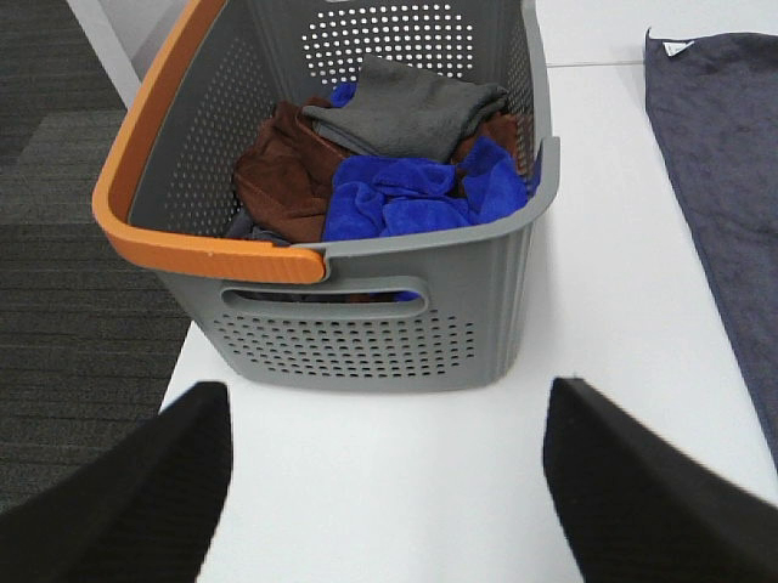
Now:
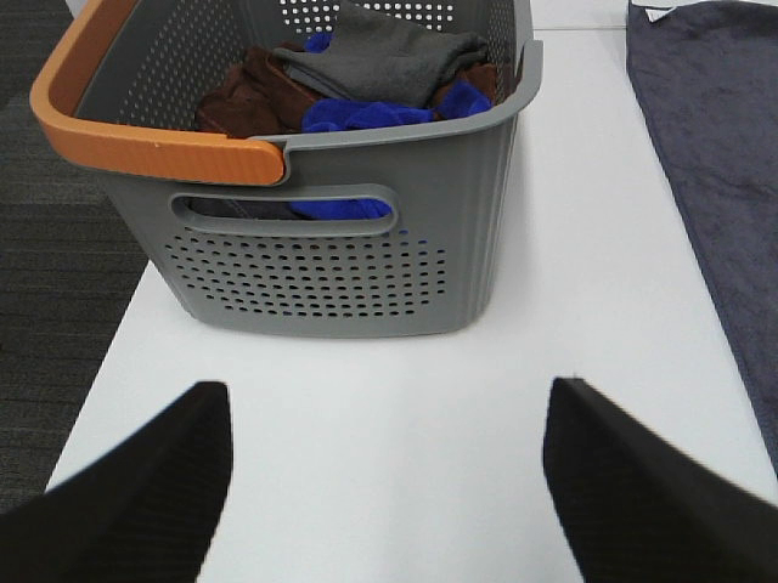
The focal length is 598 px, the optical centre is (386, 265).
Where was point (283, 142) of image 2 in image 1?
[323, 249]
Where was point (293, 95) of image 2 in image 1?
[323, 152]
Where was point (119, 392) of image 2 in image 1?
hidden
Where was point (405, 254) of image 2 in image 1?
[436, 327]
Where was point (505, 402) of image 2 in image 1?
[533, 457]
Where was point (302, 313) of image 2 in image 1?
[339, 374]
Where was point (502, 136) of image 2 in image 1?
[524, 232]
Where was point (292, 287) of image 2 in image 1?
[330, 354]
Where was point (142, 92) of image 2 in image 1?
[186, 171]
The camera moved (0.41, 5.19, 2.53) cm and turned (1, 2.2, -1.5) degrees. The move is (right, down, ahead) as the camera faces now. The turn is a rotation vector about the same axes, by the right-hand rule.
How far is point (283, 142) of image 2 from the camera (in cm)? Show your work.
In image 1: (323, 249)
Lens distortion: small
Without the rotation = (323, 249) rotated by (-1, -2.2, 1.5) degrees = (300, 257)
Shift in y = 257 - 142 = 115 px
Pixels from centre = 257 - 265 = -8 px
Depth = (focal length · move down - pixels from centre · move ahead) / shift = (598 · 5.19 - (-8) · 2.53) / 115 = (3103.62 - (-20.24)) / 115 = 3123.86 / 115 = 27.2 cm
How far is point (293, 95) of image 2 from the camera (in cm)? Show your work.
In image 1: (323, 152)
Lens distortion: small
Without the rotation = (323, 152) rotated by (-1, -2.2, 1.5) degrees = (303, 160)
Shift in y = 160 - 95 = 65 px
Pixels from centre = 160 - 265 = -105 px
Depth = (focal length · move down - pixels from centre · move ahead) / shift = (598 · 5.19 - (-105) · 2.53) / 65 = (3103.62 - (-265.65)) / 65 = 3369.27 / 65 = 51.8 cm
